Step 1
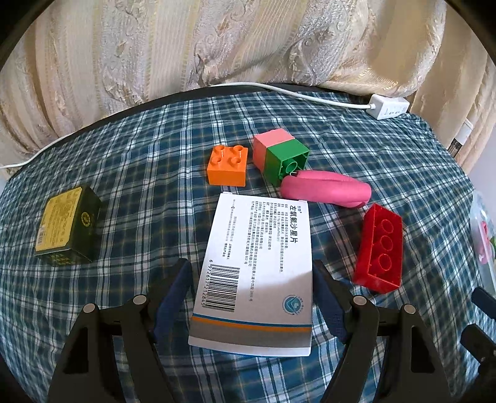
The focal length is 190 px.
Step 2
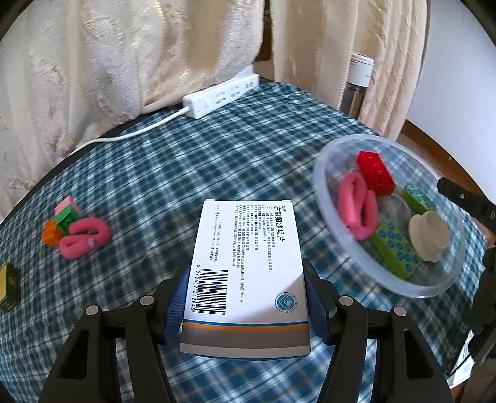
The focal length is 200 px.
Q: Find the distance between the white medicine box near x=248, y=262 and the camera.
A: 10.7 centimetres
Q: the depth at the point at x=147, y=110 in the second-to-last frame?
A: 25.6 centimetres
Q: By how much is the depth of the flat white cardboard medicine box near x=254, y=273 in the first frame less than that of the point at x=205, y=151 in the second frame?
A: 17.0 centimetres
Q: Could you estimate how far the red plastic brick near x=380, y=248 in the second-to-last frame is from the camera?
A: 11.0 centimetres
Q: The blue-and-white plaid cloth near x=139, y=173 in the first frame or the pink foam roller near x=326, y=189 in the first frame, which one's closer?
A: the pink foam roller
